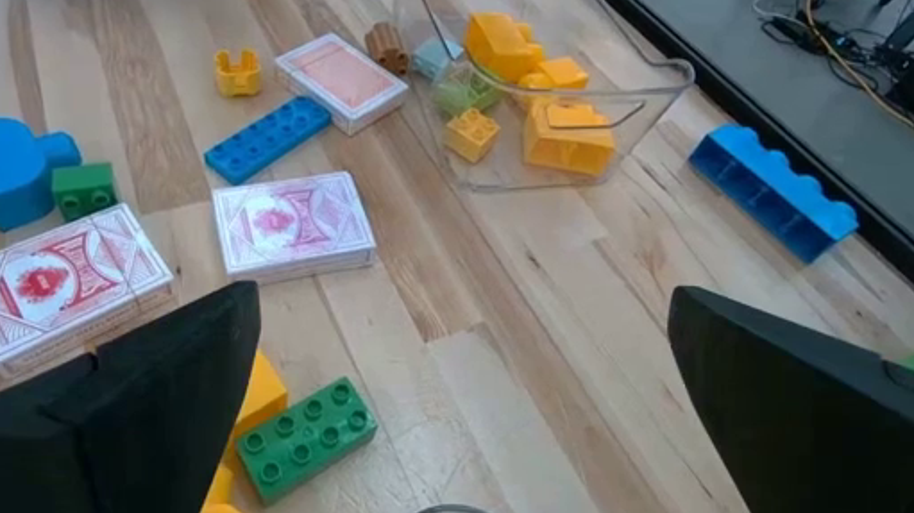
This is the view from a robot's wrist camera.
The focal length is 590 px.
Q1. Actual length of the blue brick at (809,220), please. A rough figure will do.
A1. 5 inches

Q2. Hey, how wide's the blue brick at (809,220)? A rough figure will do.
A2. 2 inches

